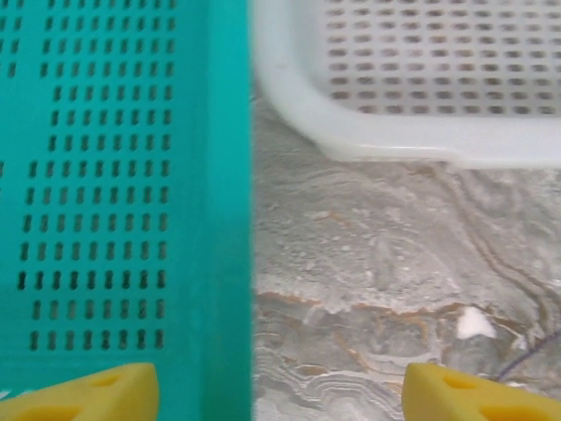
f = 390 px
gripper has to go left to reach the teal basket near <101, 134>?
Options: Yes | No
Yes
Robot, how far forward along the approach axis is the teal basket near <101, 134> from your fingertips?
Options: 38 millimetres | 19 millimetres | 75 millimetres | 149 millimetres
149 millimetres
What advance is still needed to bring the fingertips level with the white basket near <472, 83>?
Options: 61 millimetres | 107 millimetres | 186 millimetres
186 millimetres
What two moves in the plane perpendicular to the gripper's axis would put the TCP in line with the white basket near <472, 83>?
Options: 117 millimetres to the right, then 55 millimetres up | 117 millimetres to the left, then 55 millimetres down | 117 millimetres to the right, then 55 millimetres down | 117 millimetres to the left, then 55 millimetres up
117 millimetres to the right, then 55 millimetres up
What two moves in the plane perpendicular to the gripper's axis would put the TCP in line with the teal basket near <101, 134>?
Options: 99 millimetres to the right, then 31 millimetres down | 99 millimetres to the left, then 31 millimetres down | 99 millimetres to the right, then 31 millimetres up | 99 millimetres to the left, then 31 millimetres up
99 millimetres to the left, then 31 millimetres up
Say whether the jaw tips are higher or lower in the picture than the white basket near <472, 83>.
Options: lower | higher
lower
